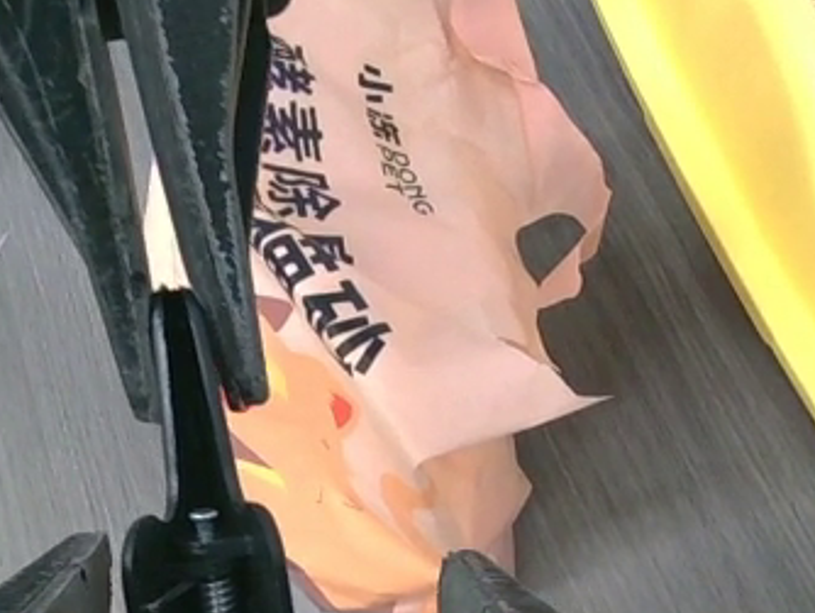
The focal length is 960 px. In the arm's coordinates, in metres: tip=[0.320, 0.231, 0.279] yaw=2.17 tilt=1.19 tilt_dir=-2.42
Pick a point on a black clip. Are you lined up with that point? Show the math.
Black clip: pixel (206, 584)
Where the gripper would land if lowered straight down: (271, 563)
Gap right in the image ~ -0.008 m
Gap up in the image ~ -0.004 m
Image right, in the arm's axes = (cos(yaw), sin(yaw)) = (cos(2.17), sin(2.17)) = (-0.564, 0.826)
Image up, in the arm's axes = (-sin(yaw), cos(yaw)) = (-0.826, -0.564)
Move = gap right * image right + gap up * image up = -0.008 * (-0.564, 0.826) + (-0.004) * (-0.826, -0.564) = (0.008, -0.004) m
Goal = tip + move = (0.320, 0.231) + (0.008, -0.004) = (0.328, 0.227) m
Length of the move = sqrt(0.008**2 + (-0.004)**2) = 0.009 m
Lined up (within 0.02 m)? 0.009 < 0.02, so yes
